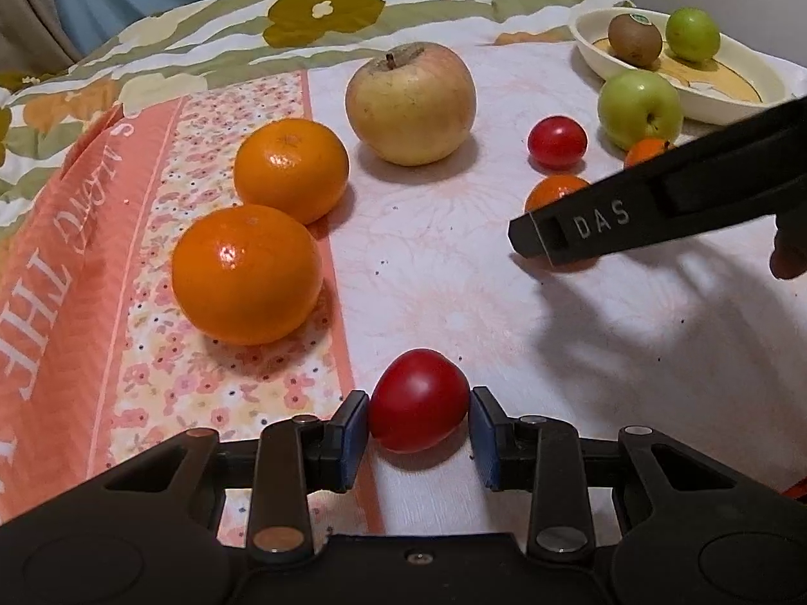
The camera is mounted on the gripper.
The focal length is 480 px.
In a camera frame with z pointing forward, is the z-offset from the red tomato near [419, 401] to the brown kiwi positive or negative? positive
Suppose someone insists the red tomato near [419, 401] is not farther from the camera than the green apple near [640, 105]. Are they wrong or right? right
Moving sideways at a steady speed, the brown kiwi would exit the picture quickest by heading which way, left or right? right
If the brown kiwi rolls and bumps the red tomato near [419, 401], does the red tomato near [419, 401] get pushed right or left as the camera sees it? left
Reading the picture upward from its lower edge, which comes last, the mandarin near [247, 277] or the brown kiwi? the brown kiwi
Imagine walking toward the camera from a point far beyond both objects along its line of sight. Which would you reach first, the mandarin near [247, 277] or the brown kiwi? the brown kiwi
